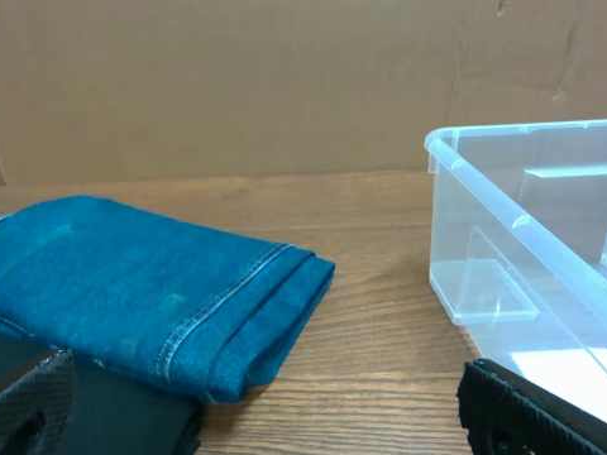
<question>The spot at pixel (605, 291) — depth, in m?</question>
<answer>Maybe 0.172 metres.</answer>
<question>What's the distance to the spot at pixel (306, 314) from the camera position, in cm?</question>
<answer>I'd estimate 34.5 centimetres.</answer>
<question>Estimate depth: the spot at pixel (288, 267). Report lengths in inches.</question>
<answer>Looks like 13.6 inches.</answer>
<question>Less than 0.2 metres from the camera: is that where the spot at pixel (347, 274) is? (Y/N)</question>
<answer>N</answer>
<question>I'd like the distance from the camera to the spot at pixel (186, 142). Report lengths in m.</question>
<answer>0.595 metres from the camera.</answer>
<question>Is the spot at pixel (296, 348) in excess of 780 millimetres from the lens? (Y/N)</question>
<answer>N</answer>
